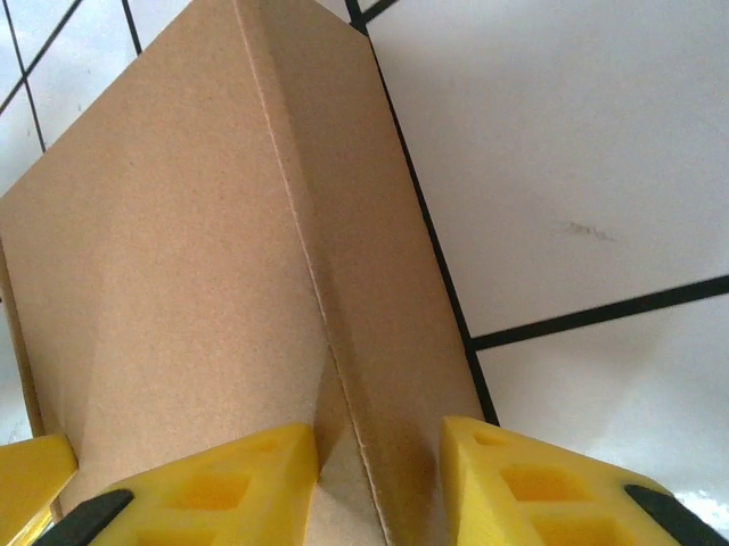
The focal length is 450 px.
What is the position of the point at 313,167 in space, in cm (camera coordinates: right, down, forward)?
(-1.0, -2.2, 9.0)

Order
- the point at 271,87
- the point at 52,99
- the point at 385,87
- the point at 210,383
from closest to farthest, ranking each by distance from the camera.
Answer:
the point at 271,87 → the point at 210,383 → the point at 385,87 → the point at 52,99

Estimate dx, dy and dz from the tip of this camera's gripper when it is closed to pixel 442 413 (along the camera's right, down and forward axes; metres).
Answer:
(0.016, -0.002, 0.013)

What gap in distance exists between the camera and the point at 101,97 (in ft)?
0.401

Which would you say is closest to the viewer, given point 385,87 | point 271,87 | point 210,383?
point 271,87

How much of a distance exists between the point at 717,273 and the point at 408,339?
67 mm

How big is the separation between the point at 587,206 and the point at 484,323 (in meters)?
0.039

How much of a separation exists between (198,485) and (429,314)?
6.7cm

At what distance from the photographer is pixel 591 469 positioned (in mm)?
67

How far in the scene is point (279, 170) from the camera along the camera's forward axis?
8.8 cm

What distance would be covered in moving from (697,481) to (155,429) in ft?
0.432

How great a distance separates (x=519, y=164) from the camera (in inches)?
4.43

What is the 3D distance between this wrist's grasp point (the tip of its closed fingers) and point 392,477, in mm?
8

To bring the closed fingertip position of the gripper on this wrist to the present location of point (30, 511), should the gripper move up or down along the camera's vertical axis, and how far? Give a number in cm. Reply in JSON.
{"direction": "down", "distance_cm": 3.7}

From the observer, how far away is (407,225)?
0.118 metres

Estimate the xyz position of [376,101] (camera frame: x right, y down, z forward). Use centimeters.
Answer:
(0.3, -4.8, 12.3)

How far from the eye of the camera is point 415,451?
0.094 metres

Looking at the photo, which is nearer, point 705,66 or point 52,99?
point 705,66

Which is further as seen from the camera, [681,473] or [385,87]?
[385,87]

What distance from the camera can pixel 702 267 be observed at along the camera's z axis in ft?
0.310

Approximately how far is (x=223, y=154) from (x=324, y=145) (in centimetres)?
2.2

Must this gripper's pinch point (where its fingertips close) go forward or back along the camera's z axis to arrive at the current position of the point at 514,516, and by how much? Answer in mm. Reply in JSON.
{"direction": "back", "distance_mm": 36}

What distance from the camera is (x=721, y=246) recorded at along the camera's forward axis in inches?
3.64

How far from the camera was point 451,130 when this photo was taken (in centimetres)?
12.1

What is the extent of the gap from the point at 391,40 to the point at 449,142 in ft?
0.116

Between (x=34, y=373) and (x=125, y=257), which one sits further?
(x=34, y=373)

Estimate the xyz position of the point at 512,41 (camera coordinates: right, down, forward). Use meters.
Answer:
(0.037, -0.059, 0.111)
